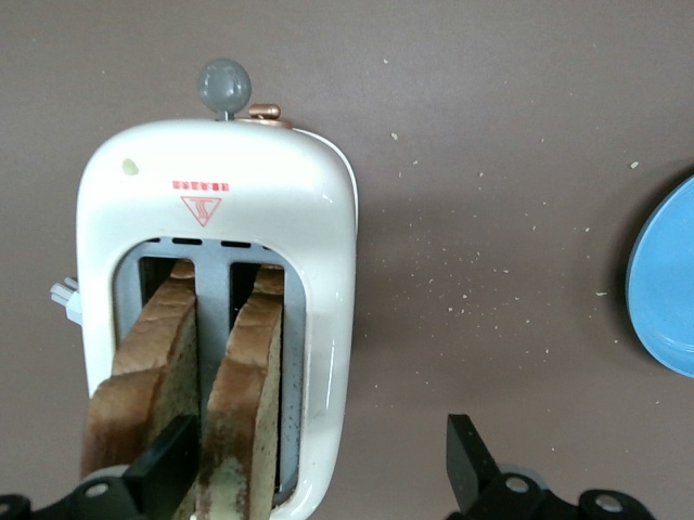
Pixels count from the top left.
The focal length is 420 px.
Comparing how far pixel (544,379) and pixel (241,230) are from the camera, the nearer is pixel (241,230).
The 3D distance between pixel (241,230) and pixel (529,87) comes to 0.262 m.
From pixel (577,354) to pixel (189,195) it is 0.361 m.
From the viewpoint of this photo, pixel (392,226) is 0.349 m away.
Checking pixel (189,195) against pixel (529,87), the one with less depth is pixel (189,195).
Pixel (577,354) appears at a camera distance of 0.382 m.
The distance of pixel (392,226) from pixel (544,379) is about 0.205 m.
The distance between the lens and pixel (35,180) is 0.335 m.
